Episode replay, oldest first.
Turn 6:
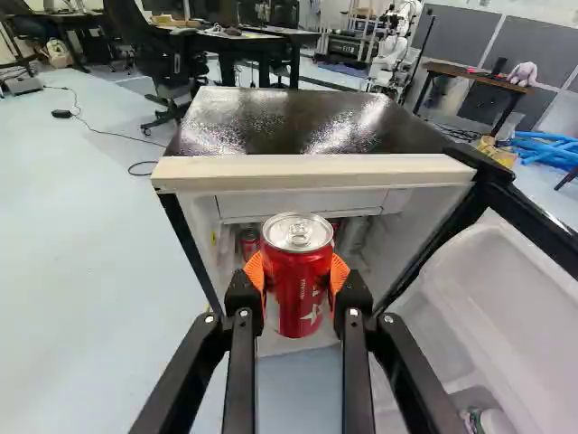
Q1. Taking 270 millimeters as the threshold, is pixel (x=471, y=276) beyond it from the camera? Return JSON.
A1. {"result": true}

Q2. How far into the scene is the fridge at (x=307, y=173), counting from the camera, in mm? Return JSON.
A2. {"result_mm": 269}

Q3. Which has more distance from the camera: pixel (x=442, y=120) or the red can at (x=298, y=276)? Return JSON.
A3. {"result": "pixel (x=442, y=120)"}

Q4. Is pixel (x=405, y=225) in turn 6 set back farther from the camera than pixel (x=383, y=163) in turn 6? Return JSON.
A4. {"result": true}

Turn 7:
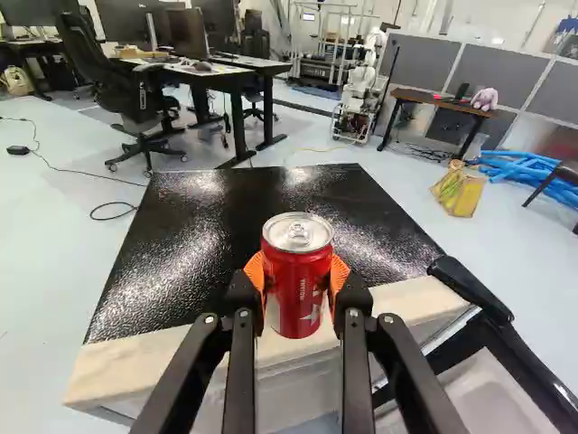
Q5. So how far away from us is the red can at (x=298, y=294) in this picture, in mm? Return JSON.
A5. {"result_mm": 175}

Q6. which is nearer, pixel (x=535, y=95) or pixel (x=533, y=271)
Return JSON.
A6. {"result": "pixel (x=533, y=271)"}

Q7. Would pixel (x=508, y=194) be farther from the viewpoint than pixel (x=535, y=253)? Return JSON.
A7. {"result": true}

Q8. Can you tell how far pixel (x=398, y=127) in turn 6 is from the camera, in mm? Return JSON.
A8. {"result_mm": 409}

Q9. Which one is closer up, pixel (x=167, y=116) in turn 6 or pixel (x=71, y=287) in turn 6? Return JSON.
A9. {"result": "pixel (x=71, y=287) in turn 6"}

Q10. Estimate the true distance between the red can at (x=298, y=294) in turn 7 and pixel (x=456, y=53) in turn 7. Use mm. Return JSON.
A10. {"result_mm": 3424}

